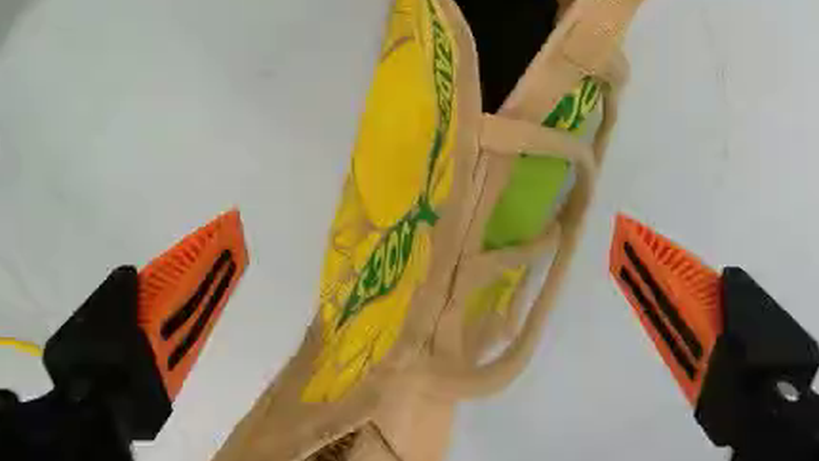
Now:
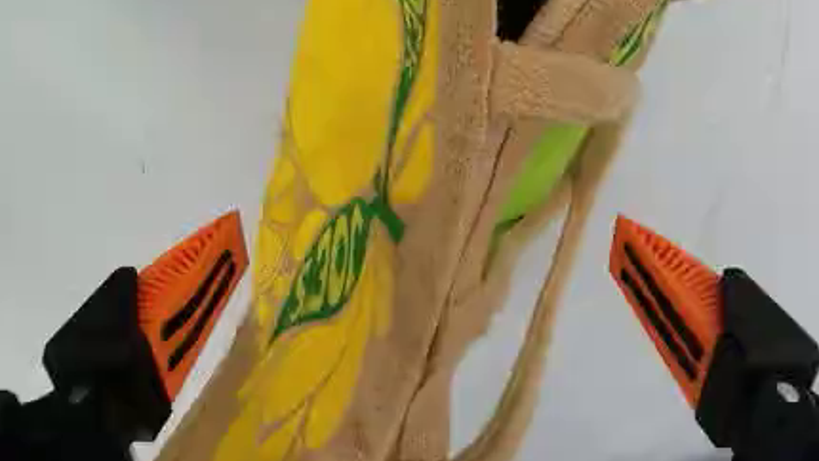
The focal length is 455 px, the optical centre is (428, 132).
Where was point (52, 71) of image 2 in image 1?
[179, 134]
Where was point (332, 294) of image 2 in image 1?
[386, 281]
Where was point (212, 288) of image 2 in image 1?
on the gripper
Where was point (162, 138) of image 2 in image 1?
[254, 185]
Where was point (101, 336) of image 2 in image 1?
on the gripper
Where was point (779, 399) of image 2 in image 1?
on the gripper
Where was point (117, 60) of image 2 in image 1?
[228, 126]
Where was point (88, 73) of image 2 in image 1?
[206, 136]
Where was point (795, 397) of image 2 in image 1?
on the gripper
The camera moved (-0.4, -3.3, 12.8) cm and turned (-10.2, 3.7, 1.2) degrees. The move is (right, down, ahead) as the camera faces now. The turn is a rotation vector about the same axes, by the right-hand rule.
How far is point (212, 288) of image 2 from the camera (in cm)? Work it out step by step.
In image 1: it moves with the camera, so can't triangulate
Estimated depth ~ 15.0 cm
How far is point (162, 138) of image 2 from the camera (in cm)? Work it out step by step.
In image 1: (254, 185)
Lens distortion: small
With the camera's turn undone = (254, 185) rotated by (10.2, -3.7, -1.2) degrees = (221, 108)
Shift in x = 221 - 162 = 59 px
Pixels from centre = 221 - 428 = -207 px
Depth = (focal length * move right - pixels from centre * move ahead) / shift = (455 * (-0.4) - (-207) * 12.8) / 59 = (-182 - (-2649.6)) / 59 = 2467.6 / 59 = 41.8 cm
